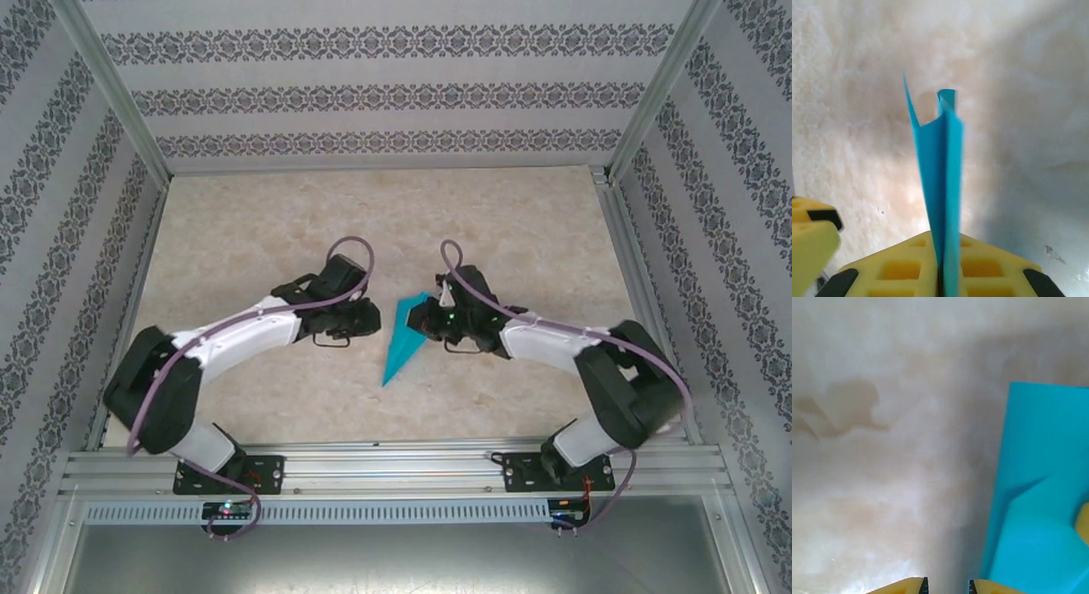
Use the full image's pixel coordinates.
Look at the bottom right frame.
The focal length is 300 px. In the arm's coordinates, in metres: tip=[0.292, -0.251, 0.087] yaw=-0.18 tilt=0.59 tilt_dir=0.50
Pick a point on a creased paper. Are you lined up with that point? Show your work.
Creased paper: pixel (1059, 458)
Spot straight below the gripper: (882, 533)
Gap right in the picture ≈ 0.067 m
Gap up in the picture ≈ 0.042 m
Picture right, in the arm's axes = (cos(yaw), sin(yaw)) = (cos(-0.18), sin(-0.18)) = (0.984, -0.179)
Picture up, in the arm's axes = (-sin(yaw), cos(yaw)) = (0.179, 0.984)
Move = gap right × picture right + gap up × picture up = 0.067 × (0.984, -0.179) + 0.042 × (0.179, 0.984) = (0.073, 0.029) m
Target = tip + move = (0.292, -0.251) + (0.073, 0.029) = (0.365, -0.222) m
Distance to move = √(0.073² + 0.029²) = 0.079 m
Lined up (within 0.02 m)? 0.079 ≥ 0.02, so no
